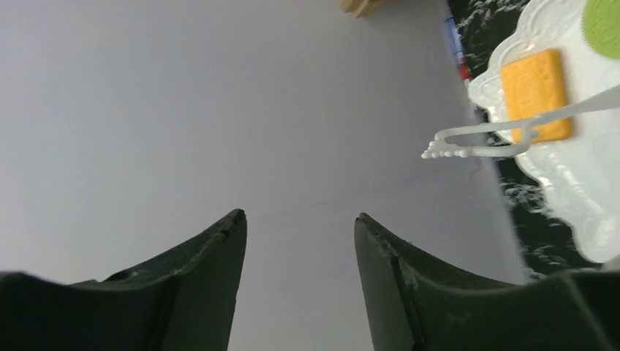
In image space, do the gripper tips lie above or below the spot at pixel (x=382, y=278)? above
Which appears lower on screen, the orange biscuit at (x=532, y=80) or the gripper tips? the gripper tips
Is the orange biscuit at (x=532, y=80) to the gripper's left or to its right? right
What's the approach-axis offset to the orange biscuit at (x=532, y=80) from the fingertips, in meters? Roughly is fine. 0.09
